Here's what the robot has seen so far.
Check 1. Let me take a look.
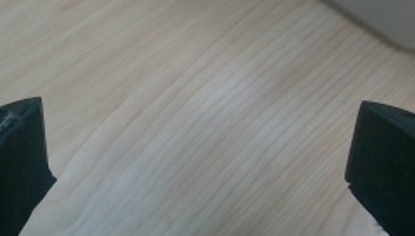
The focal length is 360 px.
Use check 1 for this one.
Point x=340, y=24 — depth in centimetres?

22.2 centimetres

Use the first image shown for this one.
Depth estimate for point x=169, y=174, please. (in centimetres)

18.6 centimetres

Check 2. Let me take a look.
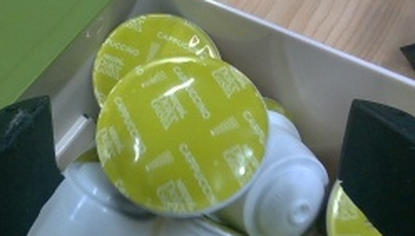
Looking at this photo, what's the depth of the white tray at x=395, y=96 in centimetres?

12.9 centimetres

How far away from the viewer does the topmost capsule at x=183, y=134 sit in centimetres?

11.0 centimetres

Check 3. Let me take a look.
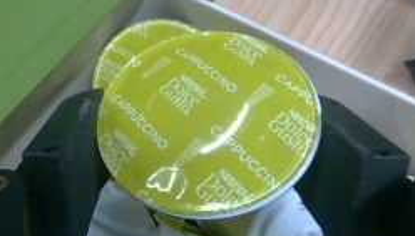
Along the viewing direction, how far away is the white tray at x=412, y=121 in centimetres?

12.4 centimetres

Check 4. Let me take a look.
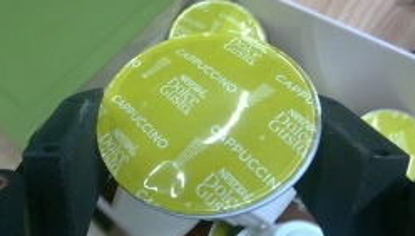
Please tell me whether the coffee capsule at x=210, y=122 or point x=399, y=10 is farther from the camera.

point x=399, y=10

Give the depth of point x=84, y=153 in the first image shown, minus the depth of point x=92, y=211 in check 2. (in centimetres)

8.2 centimetres

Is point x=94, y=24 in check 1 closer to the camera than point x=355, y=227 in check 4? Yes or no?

no

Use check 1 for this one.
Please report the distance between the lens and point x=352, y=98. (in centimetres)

20.0 centimetres

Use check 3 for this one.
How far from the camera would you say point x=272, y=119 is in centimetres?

8.8 centimetres

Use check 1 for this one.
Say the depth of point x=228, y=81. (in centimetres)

20.9 centimetres

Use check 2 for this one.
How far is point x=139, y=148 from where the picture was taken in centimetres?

10.8 centimetres

